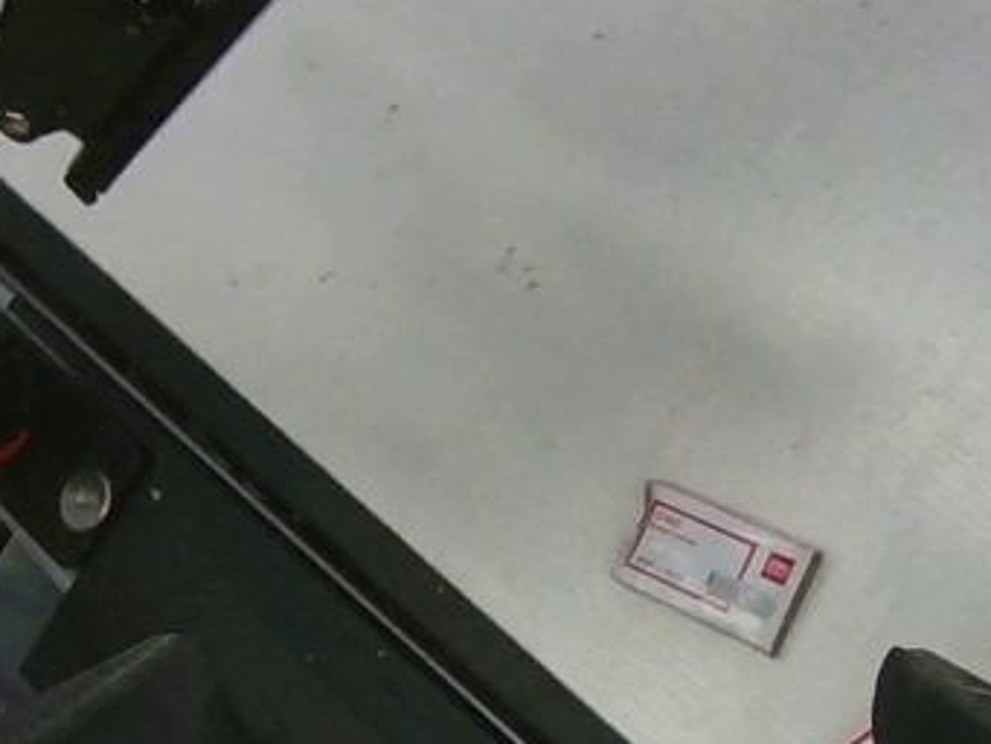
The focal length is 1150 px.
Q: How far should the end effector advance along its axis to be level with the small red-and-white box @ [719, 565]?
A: 16.8 cm
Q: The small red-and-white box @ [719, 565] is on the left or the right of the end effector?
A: Right
